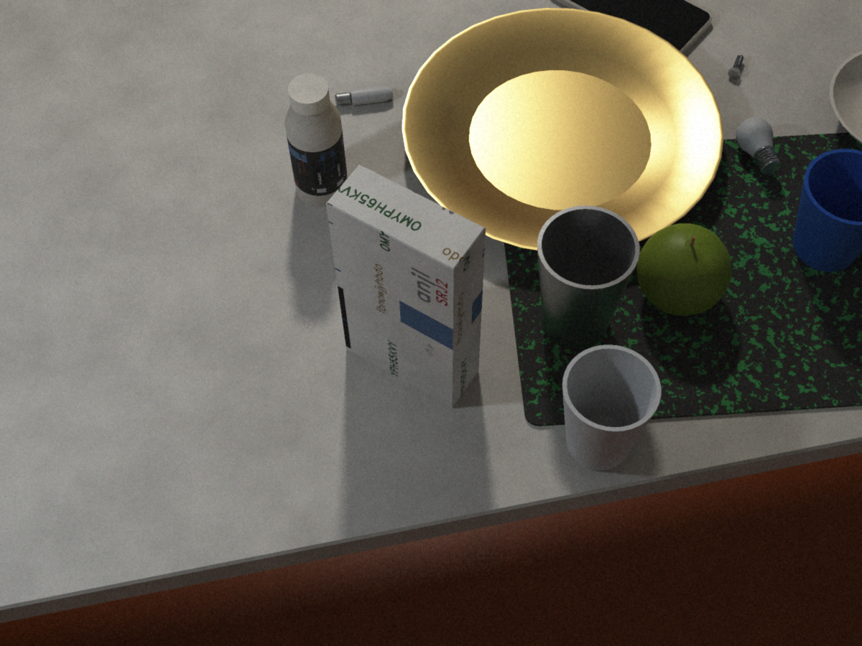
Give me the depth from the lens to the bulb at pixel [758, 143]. The depth is 0.966 m.
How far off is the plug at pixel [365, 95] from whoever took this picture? I'd estimate 1.016 m.
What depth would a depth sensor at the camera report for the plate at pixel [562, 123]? The plate at pixel [562, 123] sits about 1.004 m away.
